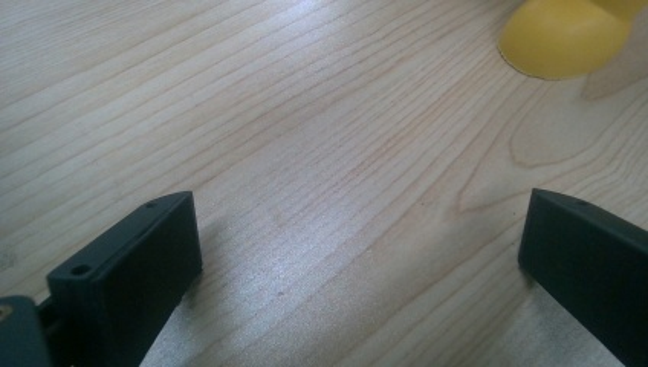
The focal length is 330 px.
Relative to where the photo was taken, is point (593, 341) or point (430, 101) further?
point (430, 101)

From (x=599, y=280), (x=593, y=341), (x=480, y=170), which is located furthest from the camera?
(x=480, y=170)

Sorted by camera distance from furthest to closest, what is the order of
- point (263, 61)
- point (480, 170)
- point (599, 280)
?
point (263, 61)
point (480, 170)
point (599, 280)

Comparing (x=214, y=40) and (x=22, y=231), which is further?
(x=214, y=40)

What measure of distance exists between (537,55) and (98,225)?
0.16 metres

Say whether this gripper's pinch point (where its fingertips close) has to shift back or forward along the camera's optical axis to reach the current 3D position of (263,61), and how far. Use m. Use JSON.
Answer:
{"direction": "forward", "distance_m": 0.020}

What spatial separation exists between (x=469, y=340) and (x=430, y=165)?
0.05 m

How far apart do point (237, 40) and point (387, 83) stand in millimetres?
65

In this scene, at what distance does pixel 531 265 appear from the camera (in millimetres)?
92

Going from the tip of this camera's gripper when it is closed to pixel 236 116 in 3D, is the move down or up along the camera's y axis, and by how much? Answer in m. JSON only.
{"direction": "up", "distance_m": 0.031}

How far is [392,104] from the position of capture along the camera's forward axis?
123 mm

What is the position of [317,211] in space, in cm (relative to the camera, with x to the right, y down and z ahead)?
(-0.2, 0.9, 10.5)

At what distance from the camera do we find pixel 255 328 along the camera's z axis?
0.298 ft

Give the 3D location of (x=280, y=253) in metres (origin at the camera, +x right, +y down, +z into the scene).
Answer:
(-0.013, 0.021, 0.100)

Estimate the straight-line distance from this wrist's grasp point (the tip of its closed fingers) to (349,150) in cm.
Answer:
1.8

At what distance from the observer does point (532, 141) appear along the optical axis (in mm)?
116

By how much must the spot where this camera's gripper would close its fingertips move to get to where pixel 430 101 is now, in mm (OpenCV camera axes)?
(29, -37, 11)

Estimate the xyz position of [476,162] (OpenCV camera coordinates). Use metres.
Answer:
(0.052, -0.007, 0.113)

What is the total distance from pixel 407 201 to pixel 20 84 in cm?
15.3

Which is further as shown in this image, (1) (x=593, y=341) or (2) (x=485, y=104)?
(2) (x=485, y=104)

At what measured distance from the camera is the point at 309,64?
0.432ft

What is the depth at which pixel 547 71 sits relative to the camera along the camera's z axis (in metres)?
0.12

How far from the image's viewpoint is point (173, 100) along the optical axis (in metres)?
0.12

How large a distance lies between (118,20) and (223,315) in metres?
0.14

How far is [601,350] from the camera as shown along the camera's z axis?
0.278 ft

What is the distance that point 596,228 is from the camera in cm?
6.5

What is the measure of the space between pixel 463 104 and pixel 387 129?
0.03 metres
